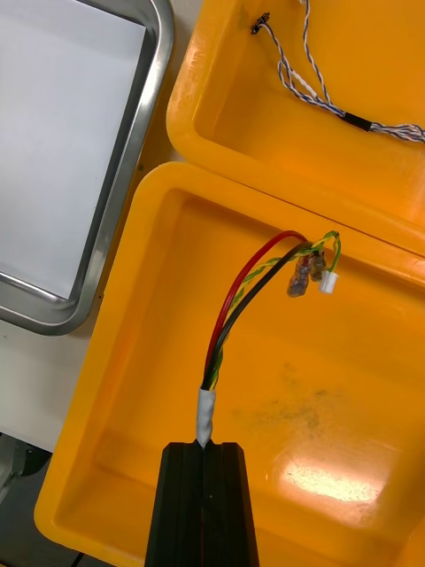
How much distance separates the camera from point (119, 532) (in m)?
0.284

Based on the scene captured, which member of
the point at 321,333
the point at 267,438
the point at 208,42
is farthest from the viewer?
the point at 267,438

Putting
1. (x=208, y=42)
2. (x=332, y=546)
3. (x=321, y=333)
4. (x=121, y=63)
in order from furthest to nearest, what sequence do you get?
1. (x=332, y=546)
2. (x=321, y=333)
3. (x=121, y=63)
4. (x=208, y=42)

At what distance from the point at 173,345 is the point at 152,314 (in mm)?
32

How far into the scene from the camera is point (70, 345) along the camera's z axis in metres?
0.309

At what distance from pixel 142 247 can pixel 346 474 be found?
10.80 inches

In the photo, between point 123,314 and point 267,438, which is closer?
point 123,314

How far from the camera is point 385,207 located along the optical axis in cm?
25.5

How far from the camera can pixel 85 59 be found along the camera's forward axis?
24.9 centimetres

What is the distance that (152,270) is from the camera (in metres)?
0.271

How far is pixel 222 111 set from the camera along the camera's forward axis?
249 mm

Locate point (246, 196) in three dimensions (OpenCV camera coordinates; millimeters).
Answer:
(24, -50, 200)

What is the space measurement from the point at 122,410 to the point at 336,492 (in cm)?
21.0

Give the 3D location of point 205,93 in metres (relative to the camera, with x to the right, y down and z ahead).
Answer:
(0.000, -0.104, 0.191)

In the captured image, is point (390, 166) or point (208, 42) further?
point (390, 166)

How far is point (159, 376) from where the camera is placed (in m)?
0.305

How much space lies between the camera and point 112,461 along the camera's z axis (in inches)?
12.97

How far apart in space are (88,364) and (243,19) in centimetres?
23.9

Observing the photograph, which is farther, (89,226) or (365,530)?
(365,530)

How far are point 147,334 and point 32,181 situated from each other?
153mm

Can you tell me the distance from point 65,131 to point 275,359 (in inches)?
9.60

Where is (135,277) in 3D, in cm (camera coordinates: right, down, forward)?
(-4.3, -0.3, 21.7)

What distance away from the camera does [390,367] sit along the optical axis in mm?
284
